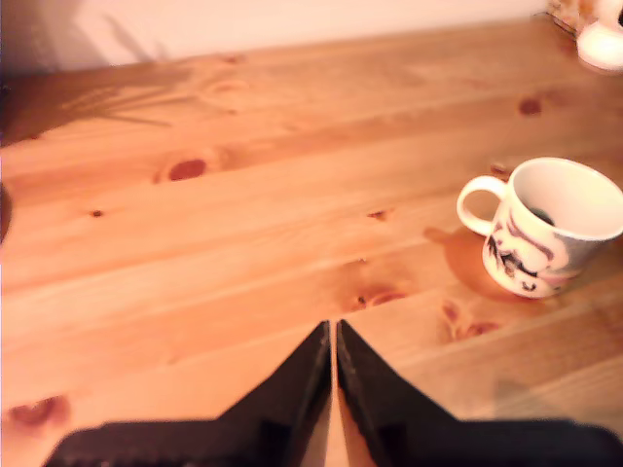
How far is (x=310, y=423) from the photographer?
3.25 inches

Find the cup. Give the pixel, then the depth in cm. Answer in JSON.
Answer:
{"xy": [545, 229], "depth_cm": 29.7}

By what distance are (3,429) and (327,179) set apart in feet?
1.035

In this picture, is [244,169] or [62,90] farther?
[62,90]

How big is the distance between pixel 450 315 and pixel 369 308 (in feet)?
0.203

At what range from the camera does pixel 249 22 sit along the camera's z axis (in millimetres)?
561

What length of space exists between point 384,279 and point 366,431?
283mm

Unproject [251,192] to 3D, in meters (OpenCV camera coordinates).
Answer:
(-0.060, -0.043, 0.415)

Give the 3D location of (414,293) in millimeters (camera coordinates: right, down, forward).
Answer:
(79, 45, 350)

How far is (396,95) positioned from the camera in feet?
1.758

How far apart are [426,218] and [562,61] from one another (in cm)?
38.8

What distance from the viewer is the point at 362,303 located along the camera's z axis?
34.1 centimetres

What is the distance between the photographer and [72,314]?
323mm

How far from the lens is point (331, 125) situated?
48.9 cm

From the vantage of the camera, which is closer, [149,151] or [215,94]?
[149,151]

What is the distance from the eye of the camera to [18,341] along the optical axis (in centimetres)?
30.7

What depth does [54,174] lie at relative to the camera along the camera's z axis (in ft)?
1.370
